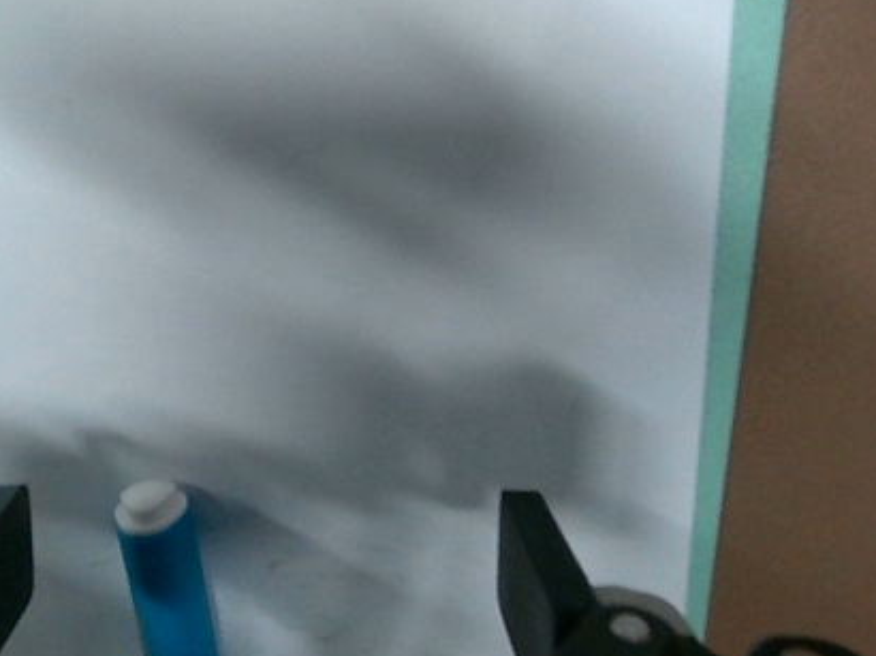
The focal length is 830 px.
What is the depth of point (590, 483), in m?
0.172
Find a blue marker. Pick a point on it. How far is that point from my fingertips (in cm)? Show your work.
Where the fingertips would meet: at (273, 514), depth ≈ 16.4 cm
Blue marker: at (159, 541), depth ≈ 16.8 cm
Forward = object depth − fingertip depth = 16.8 − 16.4 = 0.4 cm
Right of the fingertips ≈ -2.4 cm
Down from the fingertips ≈ 0.7 cm
Total distance = √(forward² + right² + down²) = √(0.4² + (-2.4)² + 0.7²) = 2.5 cm
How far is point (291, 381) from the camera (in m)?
0.172
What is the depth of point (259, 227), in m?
0.164
